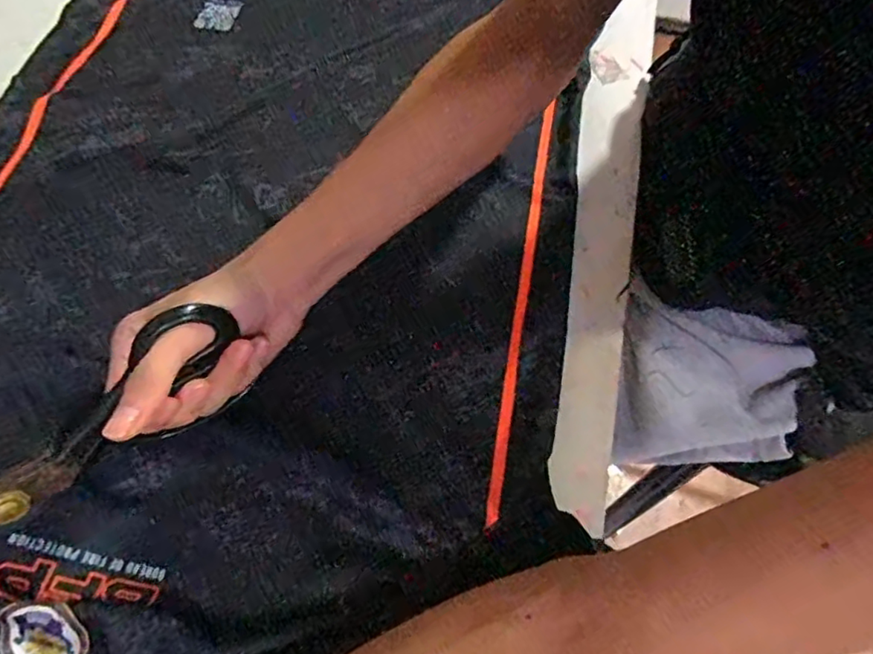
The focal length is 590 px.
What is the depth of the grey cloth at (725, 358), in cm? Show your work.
Opposite edges: (621, 361), (815, 361)
True span ≈ 15.5 cm
Span in pixels = 815 - 621 = 194 px
Depth = focal length · true span / span in pixels = 590 · 15.5 / 194 = 47.1 cm
